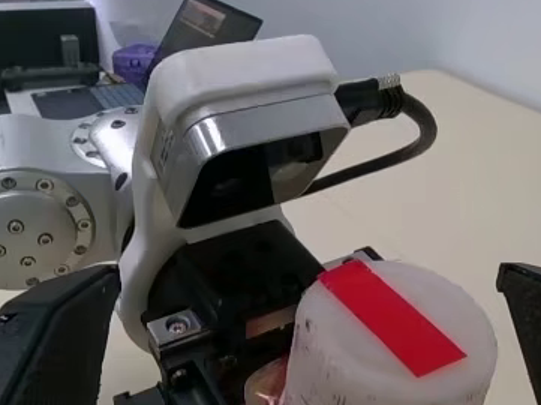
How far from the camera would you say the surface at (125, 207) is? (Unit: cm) 21.4 cm
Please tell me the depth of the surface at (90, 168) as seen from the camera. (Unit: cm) 20.9 cm
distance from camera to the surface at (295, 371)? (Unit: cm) 11.2 cm
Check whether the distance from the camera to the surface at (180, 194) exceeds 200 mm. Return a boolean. false
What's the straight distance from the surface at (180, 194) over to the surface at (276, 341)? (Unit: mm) 47 mm
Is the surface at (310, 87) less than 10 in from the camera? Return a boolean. true
